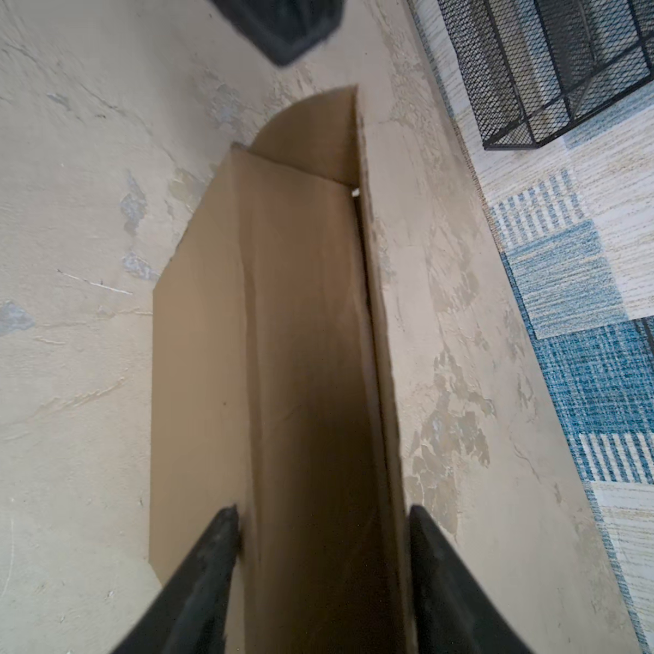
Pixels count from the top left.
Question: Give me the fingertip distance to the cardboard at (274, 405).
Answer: My estimate: 1.3 inches.

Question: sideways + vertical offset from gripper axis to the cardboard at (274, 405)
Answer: It's 0.4 inches to the left and 1.0 inches up in the gripper's frame.

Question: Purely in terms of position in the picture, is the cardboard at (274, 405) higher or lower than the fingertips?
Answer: The cardboard at (274, 405) is higher in the picture.

